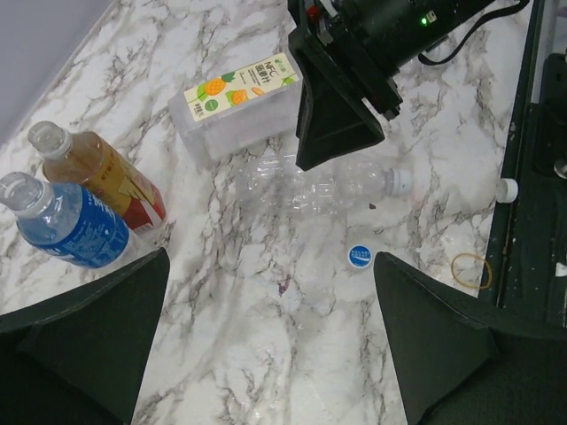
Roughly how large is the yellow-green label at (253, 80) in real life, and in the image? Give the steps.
Physical span: about 13.8 cm
Edges: (188, 107), (291, 65)
Span in the image = sqrt((291 - 188)^2 + (107 - 65)^2) = 111 px
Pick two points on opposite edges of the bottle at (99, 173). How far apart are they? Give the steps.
Physical span: about 17.8 cm
Edges: (28, 132), (165, 211)
Span in the image = sqrt((165 - 28)^2 + (211 - 132)^2) = 158 px
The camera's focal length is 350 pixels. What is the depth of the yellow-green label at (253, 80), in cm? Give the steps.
Depth = focal length * physical span / span in the image = 350 * 13.8 / 111 = 43.5 cm
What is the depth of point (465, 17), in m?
0.211
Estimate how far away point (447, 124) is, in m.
0.472
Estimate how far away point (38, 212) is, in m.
0.263
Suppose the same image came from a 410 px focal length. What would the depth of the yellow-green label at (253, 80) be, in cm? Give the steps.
Depth = focal length * physical span / span in the image = 410 * 13.8 / 111 = 51.0 cm
